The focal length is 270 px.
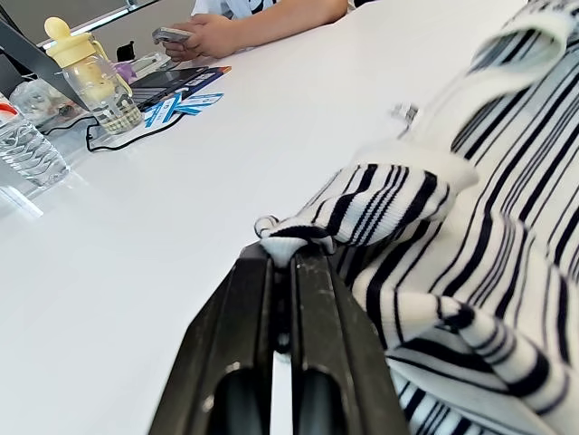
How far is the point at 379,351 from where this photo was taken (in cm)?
5.6

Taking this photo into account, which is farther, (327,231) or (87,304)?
(87,304)

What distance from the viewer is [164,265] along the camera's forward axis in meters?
0.244

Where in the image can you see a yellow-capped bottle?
[91,76]

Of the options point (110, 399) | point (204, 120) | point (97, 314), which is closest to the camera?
point (110, 399)

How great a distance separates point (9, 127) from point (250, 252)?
0.537 meters

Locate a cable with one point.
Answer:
(118,148)

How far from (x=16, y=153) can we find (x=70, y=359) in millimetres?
393

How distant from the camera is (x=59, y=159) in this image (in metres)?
0.467

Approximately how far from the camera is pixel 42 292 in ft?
0.884

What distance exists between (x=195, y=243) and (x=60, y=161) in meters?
0.399

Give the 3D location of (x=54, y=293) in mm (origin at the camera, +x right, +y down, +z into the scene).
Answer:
(-226, 58, 262)

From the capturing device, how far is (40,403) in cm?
18.2

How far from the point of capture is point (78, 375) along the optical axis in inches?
7.45

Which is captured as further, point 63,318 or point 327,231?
point 63,318

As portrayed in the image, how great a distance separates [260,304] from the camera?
0.063m

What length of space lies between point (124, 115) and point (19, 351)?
451 millimetres

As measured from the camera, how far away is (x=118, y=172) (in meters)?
0.430

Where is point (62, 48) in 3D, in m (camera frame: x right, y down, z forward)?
(-0.382, -0.306, 0.450)

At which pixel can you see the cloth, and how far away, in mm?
(298, 237), 80 mm
